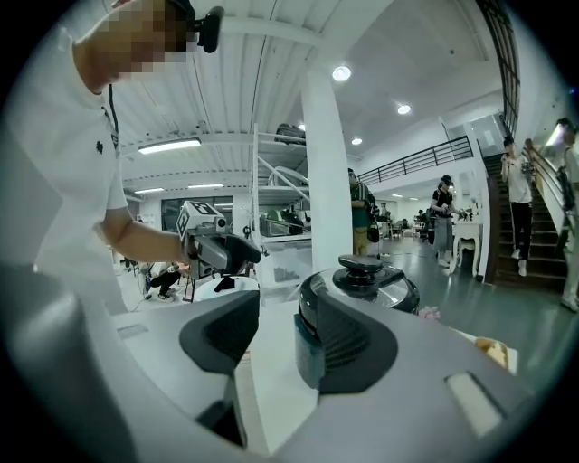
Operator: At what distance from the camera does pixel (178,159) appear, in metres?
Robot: 2.744 metres
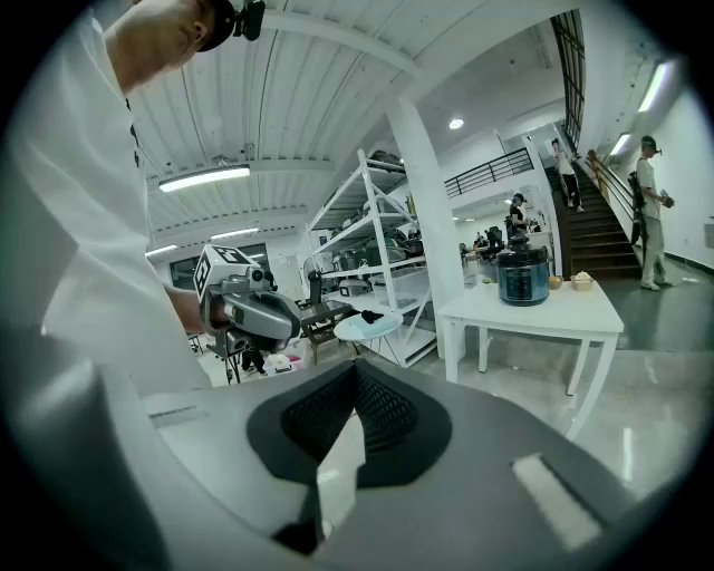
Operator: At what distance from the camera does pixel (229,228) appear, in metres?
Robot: 3.873 metres
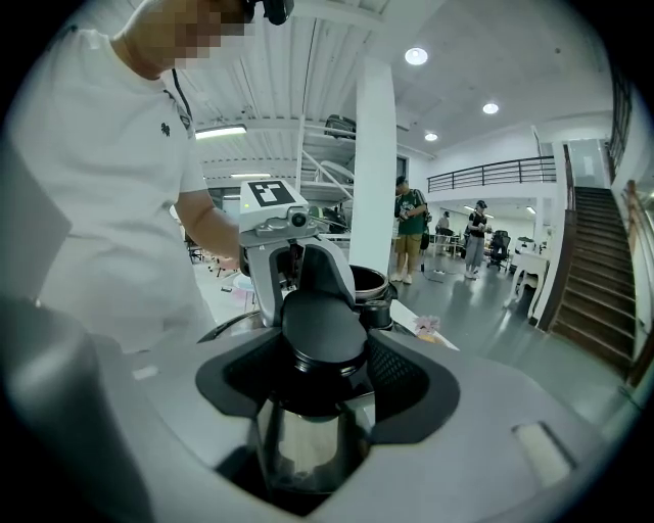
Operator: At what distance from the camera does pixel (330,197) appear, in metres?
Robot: 1.865 metres
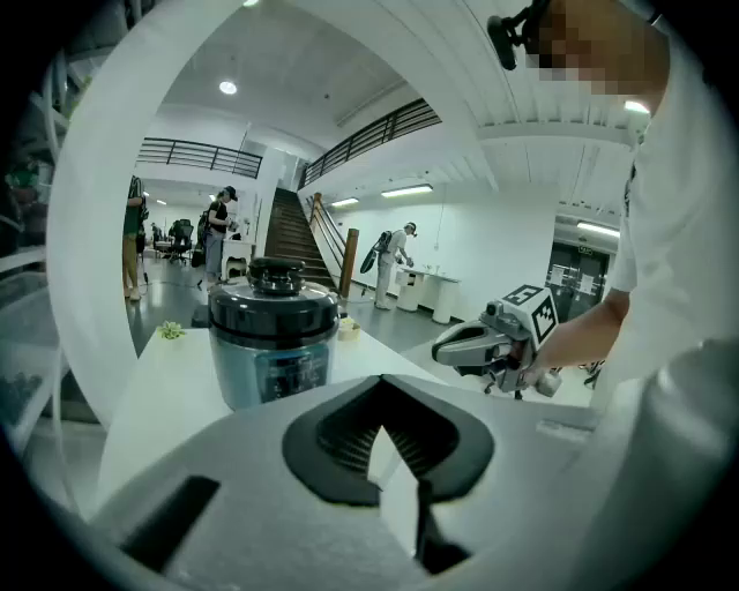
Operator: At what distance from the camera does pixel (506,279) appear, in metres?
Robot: 2.350 metres
